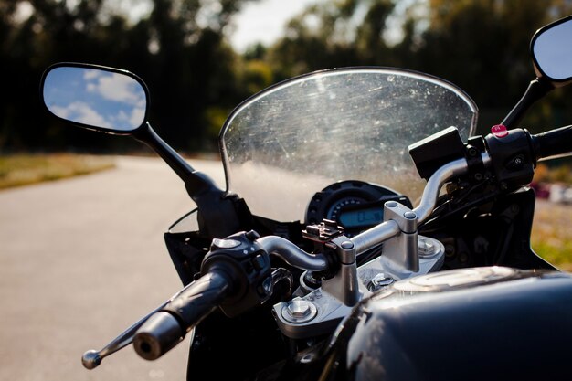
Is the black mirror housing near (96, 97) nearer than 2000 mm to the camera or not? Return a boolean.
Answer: true
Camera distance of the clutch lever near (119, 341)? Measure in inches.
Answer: It's 30.3 in away.
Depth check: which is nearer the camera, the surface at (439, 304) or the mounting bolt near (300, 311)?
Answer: The surface at (439, 304).
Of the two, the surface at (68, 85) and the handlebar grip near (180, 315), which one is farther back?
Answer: Probably the surface at (68, 85).
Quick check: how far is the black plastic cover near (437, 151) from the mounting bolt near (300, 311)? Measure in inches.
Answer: About 12.3 in, straight-line.
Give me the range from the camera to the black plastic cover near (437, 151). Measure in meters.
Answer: The camera is 1.062 m from the black plastic cover near (437, 151).
